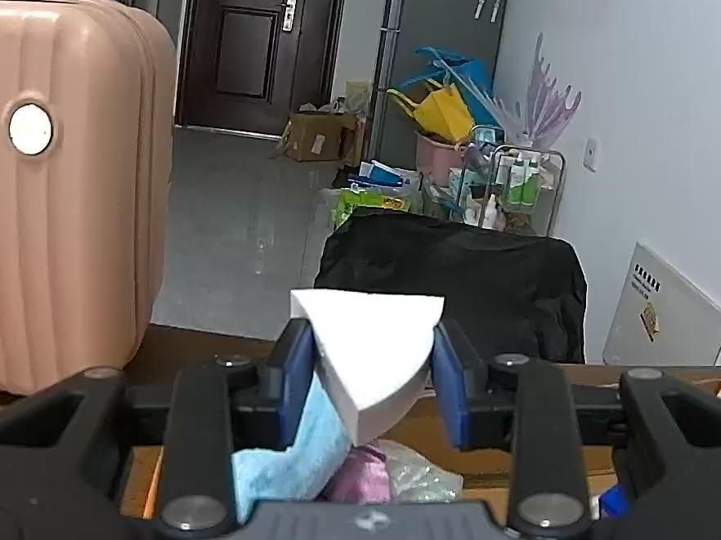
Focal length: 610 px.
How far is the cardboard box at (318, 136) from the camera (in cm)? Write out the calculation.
Real size ~ 46.1 cm
Edges: (283, 136), (351, 136)
Size in the image = 351 - 283 = 68 px
Distance from the camera = focal length * real size / size in the image = 610 * 46.1 / 68 = 413.5 cm
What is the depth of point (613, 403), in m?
0.094
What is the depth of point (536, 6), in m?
2.393
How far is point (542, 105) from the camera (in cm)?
220.1
